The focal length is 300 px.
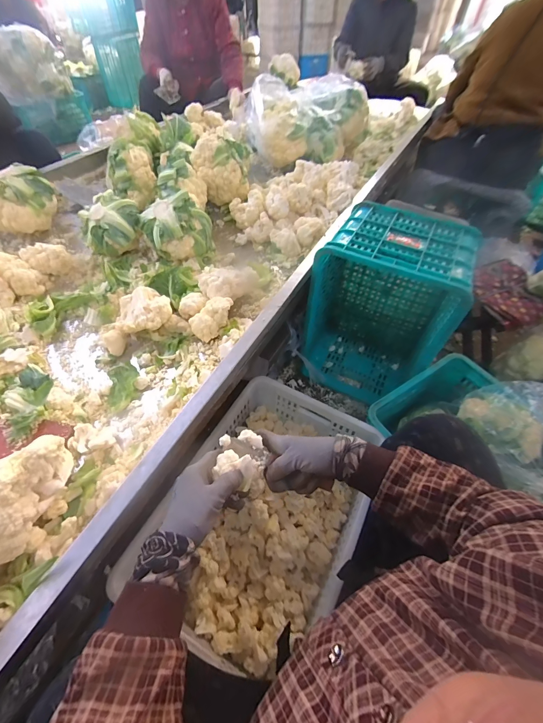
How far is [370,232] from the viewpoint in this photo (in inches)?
31.53

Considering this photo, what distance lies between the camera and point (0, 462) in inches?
15.73

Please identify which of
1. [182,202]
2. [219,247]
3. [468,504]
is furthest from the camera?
[219,247]

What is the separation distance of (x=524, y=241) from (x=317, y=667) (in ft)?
7.518

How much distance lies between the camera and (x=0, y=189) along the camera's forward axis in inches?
33.09

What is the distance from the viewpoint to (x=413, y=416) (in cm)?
86.3

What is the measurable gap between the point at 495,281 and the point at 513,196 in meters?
0.878

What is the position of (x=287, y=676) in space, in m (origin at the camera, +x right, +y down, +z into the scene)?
(0.016, 0.302, 0.292)

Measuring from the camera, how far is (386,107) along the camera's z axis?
2186 millimetres

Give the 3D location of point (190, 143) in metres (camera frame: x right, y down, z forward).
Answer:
(-0.309, -0.826, 1.152)

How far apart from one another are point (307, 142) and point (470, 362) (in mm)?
1164

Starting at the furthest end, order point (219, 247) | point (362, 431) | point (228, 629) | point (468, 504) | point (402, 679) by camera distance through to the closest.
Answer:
1. point (219, 247)
2. point (362, 431)
3. point (228, 629)
4. point (468, 504)
5. point (402, 679)

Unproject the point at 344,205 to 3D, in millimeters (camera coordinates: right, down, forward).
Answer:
(251, -539, 1049)

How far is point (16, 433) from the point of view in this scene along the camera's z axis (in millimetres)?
539

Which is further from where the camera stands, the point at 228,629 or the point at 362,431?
the point at 362,431

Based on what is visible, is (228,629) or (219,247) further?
(219,247)

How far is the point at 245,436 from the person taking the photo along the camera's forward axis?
1.506 feet

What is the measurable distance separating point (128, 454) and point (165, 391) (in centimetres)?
14.0

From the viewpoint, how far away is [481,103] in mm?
1867

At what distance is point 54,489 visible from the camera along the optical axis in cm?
43.8

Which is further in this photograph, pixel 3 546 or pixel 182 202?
pixel 182 202

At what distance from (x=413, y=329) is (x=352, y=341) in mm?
222

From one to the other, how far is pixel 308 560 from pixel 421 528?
1.112 ft
